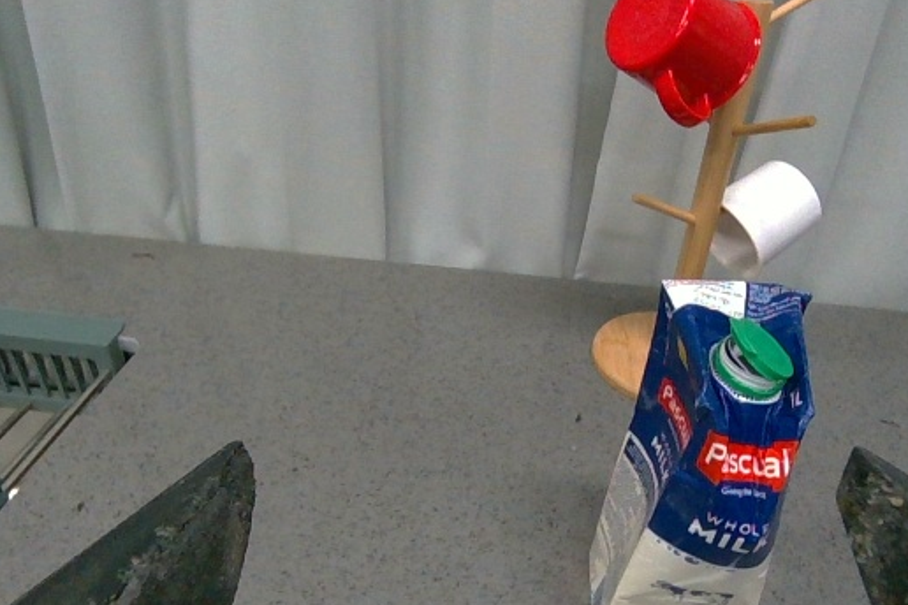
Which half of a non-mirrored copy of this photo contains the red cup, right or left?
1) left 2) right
2)
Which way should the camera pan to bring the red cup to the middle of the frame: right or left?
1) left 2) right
2)
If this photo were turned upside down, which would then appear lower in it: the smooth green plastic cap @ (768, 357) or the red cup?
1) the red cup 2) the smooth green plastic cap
1)
